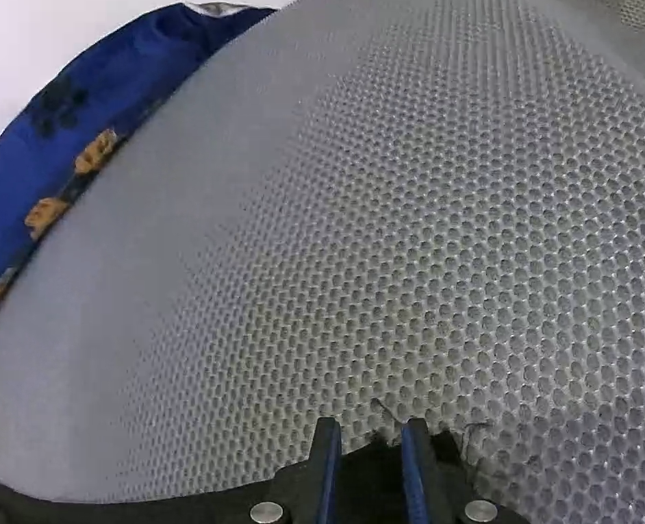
The z-distance from the camera to the surface at (138, 114) is 35.4cm.
From the lens, the surface at (488, 118) is about 16.4cm away.
The distance from the surface at (583, 422) to the surface at (55, 503) is 31.8cm.
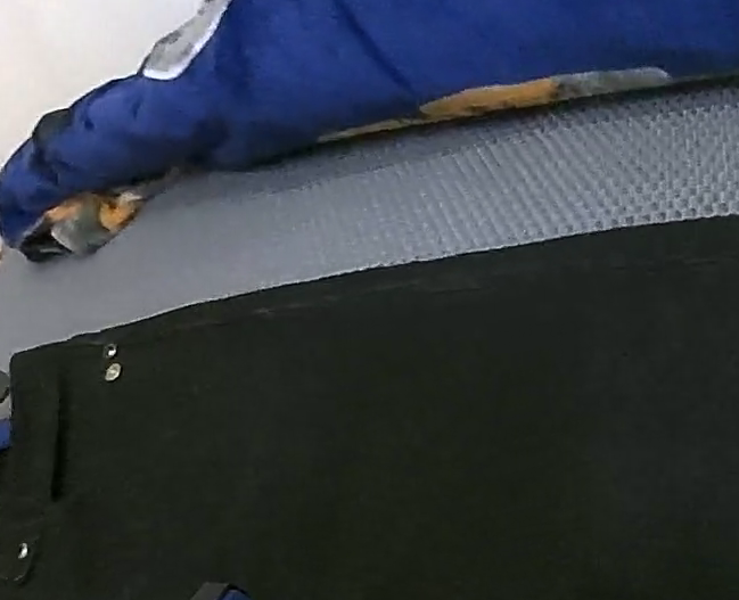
The z-distance from the camera to the surface at (385, 476) is 22.0cm.
From the lens, the surface at (574, 114) is about 30.0cm away.
The distance from the surface at (574, 114) to the surface at (350, 144) is 12.4cm.
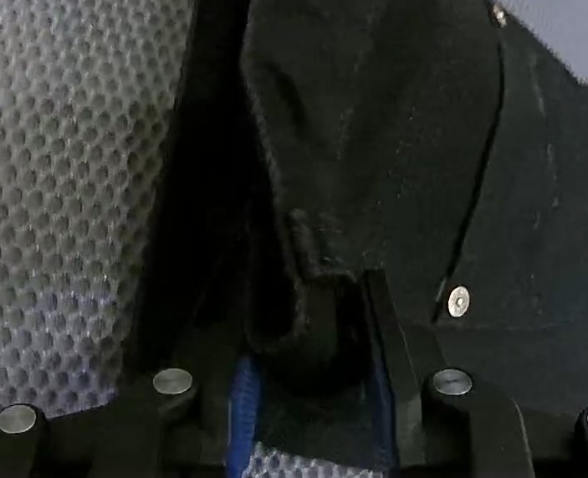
The z-distance from the camera to the surface at (121, 37) is 15.0cm.
From the lens, the surface at (61, 261) is about 13.6cm away.
The distance from the surface at (306, 7) to the surface at (104, 376) is 11.9cm.
